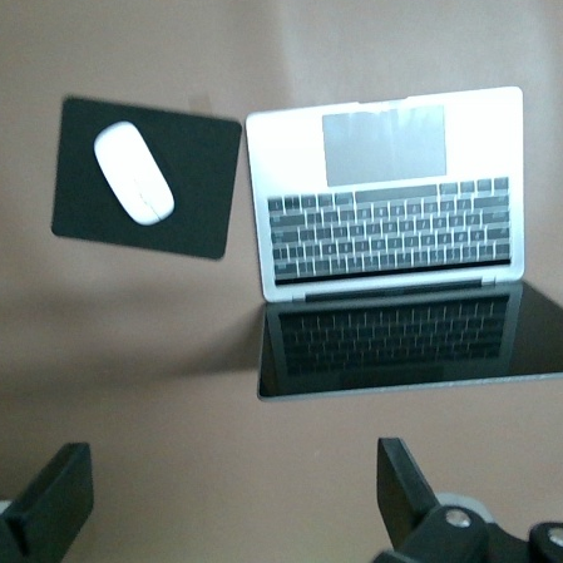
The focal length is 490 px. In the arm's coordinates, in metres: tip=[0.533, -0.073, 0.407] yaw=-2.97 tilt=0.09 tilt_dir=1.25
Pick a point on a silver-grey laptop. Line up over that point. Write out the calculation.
Silver-grey laptop: pixel (381, 196)
Where the gripper would land: (273, 262)
Error right in the image ≈ 0.122 m
Error up in the image ≈ 0.074 m
Image right, in the arm's axes = (cos(yaw), sin(yaw)) = (cos(-2.97), sin(-2.97)) = (-0.985, -0.171)
Image up, in the arm's axes = (-sin(yaw), cos(yaw)) = (0.171, -0.985)
Move = error right * image right + error up * image up = 0.122 * (-0.985, -0.171) + 0.074 * (0.171, -0.985) = (-0.108, -0.094) m
Target = tip + move = (0.533, -0.073) + (-0.108, -0.094) = (0.425, -0.167) m
Distance to move = sqrt((-0.108)^2 + (-0.094)^2) = 0.143 m
Lined up before the move (within 0.02 m)? 0.143 >= 0.02, so no
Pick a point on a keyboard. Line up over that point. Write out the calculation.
Keyboard: pixel (434, 225)
Where the gripper would land: (273, 262)
Error right in the image ≈ 0.183 m
Error up in the image ≈ 0.041 m
Image right, in the arm's axes = (cos(yaw), sin(yaw)) = (cos(-2.97), sin(-2.97)) = (-0.985, -0.171)
Image up, in the arm's axes = (-sin(yaw), cos(yaw)) = (0.171, -0.985)
Move = error right * image right + error up * image up = 0.183 * (-0.985, -0.171) + 0.041 * (0.171, -0.985) = (-0.173, -0.072) m
Target = tip + move = (0.533, -0.073) + (-0.173, -0.072) = (0.360, -0.145) m
Distance to move = sqrt((-0.173)^2 + (-0.072)^2) = 0.187 m
Lined up before the move (within 0.02 m)? 0.187 >= 0.02, so no
